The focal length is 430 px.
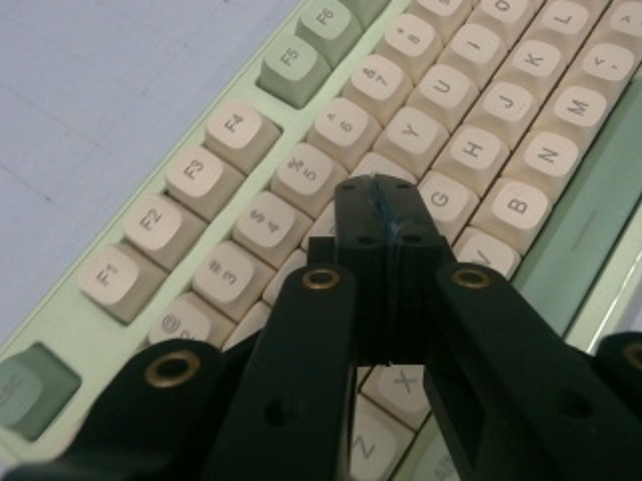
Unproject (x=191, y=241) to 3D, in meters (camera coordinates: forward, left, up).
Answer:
(0.133, 0.039, 0.000)

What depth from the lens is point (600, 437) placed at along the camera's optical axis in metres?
0.046

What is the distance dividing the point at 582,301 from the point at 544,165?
0.131 feet

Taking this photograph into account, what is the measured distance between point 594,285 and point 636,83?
0.222ft

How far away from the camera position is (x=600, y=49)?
130mm

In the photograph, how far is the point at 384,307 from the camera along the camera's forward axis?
0.088 m

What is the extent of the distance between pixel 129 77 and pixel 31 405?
0.147 metres

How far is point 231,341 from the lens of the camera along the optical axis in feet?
0.389

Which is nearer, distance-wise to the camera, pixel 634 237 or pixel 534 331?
pixel 534 331

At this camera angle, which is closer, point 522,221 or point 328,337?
point 328,337

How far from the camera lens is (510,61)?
0.443 feet

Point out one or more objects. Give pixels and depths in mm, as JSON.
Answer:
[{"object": "keyboard", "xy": [446, 129], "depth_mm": 133}]

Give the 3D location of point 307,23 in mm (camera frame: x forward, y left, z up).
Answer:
(143, 4, 72)

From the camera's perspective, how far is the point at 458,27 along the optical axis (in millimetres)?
143

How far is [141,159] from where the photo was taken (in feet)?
0.612

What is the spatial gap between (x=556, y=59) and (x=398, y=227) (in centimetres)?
9.1

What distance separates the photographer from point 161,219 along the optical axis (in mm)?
129
